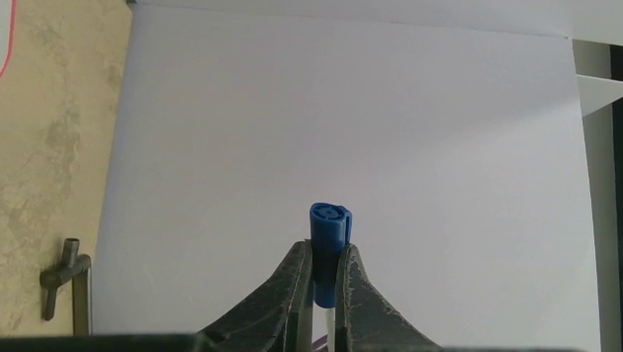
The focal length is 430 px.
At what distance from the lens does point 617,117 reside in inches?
86.29

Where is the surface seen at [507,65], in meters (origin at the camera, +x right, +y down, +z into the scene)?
(0.408, -0.229, 0.850)

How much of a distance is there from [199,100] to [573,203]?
0.758 meters

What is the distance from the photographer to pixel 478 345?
2.407 feet

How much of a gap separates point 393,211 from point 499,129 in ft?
0.904

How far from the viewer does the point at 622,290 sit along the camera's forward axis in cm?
207.7

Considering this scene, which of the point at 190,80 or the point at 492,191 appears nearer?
the point at 492,191

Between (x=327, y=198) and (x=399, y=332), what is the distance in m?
0.730

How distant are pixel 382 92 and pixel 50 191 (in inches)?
23.06

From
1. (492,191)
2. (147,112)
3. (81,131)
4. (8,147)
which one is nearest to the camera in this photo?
(8,147)

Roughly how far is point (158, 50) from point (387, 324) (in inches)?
35.47

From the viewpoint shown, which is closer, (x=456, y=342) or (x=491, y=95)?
(x=456, y=342)

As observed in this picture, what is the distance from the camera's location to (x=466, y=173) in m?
0.803

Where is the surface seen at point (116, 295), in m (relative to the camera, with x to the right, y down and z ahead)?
(-0.343, 0.211, 0.776)

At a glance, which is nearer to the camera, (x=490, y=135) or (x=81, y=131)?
(x=81, y=131)

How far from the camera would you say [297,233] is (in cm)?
79.1

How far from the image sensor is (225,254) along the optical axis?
78.8 cm

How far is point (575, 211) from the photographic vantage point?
0.780 m

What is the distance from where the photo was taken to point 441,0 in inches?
30.81

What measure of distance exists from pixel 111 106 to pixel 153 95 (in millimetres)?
83

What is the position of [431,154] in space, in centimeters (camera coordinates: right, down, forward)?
(23.6, -4.1, 81.4)

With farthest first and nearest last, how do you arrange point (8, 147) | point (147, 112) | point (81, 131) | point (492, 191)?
point (147, 112) → point (492, 191) → point (81, 131) → point (8, 147)

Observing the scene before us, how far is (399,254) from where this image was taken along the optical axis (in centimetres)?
77.5
